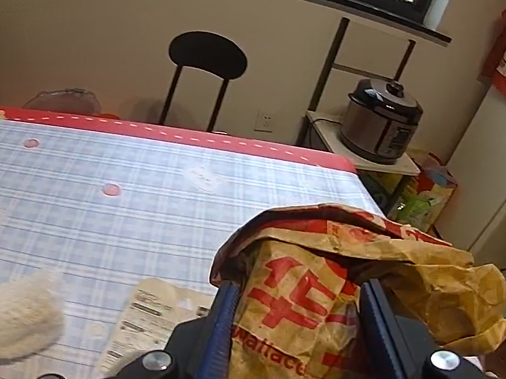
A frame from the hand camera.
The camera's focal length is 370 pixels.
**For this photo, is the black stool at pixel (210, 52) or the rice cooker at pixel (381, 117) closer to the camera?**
The black stool

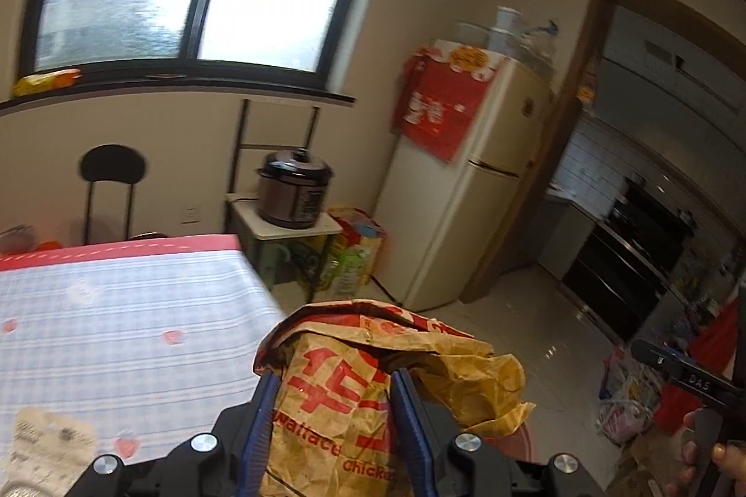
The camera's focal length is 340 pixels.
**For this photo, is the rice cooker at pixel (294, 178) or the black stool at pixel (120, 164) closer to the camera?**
The black stool

